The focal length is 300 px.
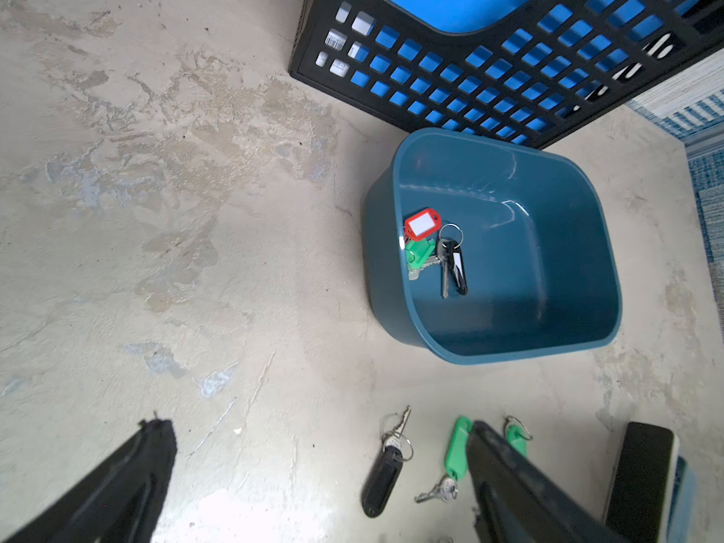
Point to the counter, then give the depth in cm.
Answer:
(86, 235), 17.0 cm

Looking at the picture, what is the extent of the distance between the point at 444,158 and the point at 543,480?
0.240 meters

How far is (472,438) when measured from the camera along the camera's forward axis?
0.337 ft

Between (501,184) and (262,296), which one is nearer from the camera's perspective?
(262,296)

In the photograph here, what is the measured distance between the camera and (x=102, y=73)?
0.621 feet

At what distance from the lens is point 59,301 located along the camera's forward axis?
6.26 inches

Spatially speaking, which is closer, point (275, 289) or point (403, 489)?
point (275, 289)

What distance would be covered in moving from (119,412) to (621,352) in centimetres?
52.3

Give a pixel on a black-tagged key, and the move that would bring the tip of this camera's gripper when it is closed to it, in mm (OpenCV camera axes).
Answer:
(383, 477), offset (28, 98, 143)

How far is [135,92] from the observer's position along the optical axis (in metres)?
0.198

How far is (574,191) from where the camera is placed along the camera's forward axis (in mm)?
332

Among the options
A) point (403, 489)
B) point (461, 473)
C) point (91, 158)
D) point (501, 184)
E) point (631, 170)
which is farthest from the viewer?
point (631, 170)

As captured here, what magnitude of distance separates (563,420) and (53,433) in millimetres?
430

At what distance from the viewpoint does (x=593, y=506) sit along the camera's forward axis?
0.348m

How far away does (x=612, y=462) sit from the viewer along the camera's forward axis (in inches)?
14.76

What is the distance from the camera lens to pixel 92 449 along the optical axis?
156mm

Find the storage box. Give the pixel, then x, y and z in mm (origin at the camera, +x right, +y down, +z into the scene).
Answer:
[594, 197], at (221, -67, 327)

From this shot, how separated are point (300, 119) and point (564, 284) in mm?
316

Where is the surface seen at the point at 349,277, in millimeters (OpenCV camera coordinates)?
(-13, 4, 257)

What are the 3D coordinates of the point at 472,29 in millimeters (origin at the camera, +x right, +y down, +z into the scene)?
(79, -168, 234)
